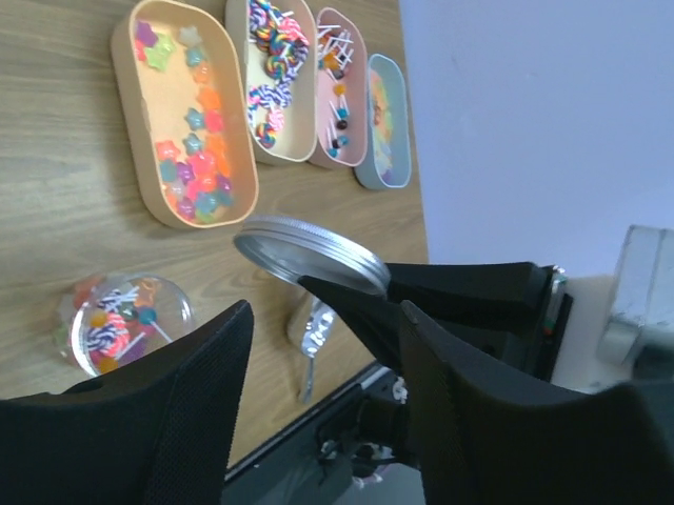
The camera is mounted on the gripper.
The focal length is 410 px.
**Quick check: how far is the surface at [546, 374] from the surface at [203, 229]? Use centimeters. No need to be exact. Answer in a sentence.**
The real-world distance between the surface at [546, 374] and the surface at [203, 229] is approximately 33cm.

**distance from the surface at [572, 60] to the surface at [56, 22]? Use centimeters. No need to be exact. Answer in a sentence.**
The estimated distance from the surface at [56, 22] to the surface at [572, 60] is 66cm.

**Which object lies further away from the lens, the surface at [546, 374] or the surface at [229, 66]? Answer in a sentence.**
Of the surface at [546, 374] and the surface at [229, 66], the one sitting further away is the surface at [229, 66].

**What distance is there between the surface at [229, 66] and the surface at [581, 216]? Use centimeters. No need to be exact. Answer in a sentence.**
A string stretched from the surface at [229, 66] to the surface at [581, 216] would measure 57cm.

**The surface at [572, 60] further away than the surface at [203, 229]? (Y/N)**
Y

